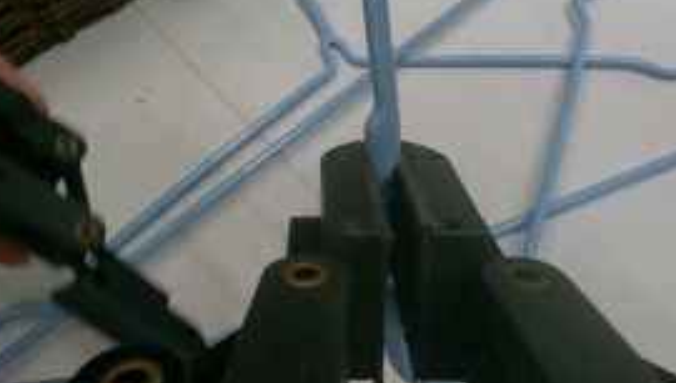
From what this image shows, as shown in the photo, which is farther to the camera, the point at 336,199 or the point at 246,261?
the point at 246,261

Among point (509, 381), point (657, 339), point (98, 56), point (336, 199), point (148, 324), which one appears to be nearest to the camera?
point (509, 381)

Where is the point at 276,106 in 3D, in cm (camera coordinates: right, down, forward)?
(-2.7, -3.8, 24.1)

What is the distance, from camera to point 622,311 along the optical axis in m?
0.195

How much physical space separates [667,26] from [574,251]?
0.132 m

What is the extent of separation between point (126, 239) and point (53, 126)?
0.286ft

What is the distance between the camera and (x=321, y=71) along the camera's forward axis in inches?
9.92

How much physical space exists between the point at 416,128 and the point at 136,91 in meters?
0.131

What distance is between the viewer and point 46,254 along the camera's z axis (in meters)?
0.133

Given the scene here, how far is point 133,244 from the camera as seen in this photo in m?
0.215

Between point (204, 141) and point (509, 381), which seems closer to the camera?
point (509, 381)

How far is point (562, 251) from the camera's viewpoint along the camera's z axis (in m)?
0.207

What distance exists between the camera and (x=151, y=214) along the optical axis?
0.219 m

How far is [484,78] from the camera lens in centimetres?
24.6

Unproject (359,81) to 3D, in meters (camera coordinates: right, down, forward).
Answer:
(0.010, -0.051, 0.247)

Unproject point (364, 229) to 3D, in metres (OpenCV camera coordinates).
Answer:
(0.004, 0.005, 0.080)

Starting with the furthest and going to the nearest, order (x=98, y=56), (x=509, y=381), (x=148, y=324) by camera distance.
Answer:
(x=98, y=56), (x=148, y=324), (x=509, y=381)

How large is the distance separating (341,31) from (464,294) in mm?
207

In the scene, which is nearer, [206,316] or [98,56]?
[206,316]

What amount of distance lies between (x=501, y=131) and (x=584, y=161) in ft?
0.115

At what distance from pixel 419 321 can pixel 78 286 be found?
9.5 centimetres

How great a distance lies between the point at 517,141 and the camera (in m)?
0.230

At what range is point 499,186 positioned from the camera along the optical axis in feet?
0.724
